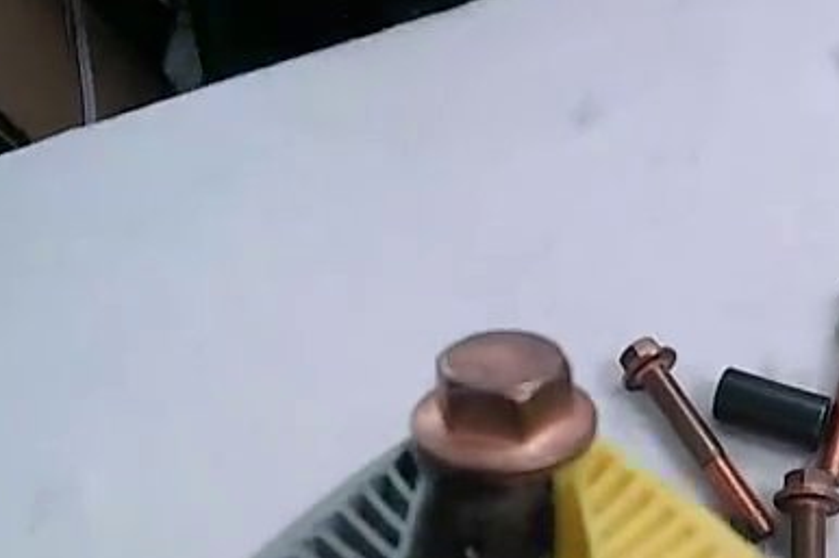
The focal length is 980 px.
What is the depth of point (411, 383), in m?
0.349
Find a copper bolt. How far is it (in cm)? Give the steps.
Location: (646, 361)
Edge pixels: (634, 341), (751, 539)
Apparent size = √((751 − 634)² + (539 − 341)²) = 230 px
Actual size ≈ 7.3 cm
Depth = focal length × actual size / apparent size = 980 × 7.3 / 230 = 31.1 cm
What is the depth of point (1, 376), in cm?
38.2
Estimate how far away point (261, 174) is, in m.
0.427
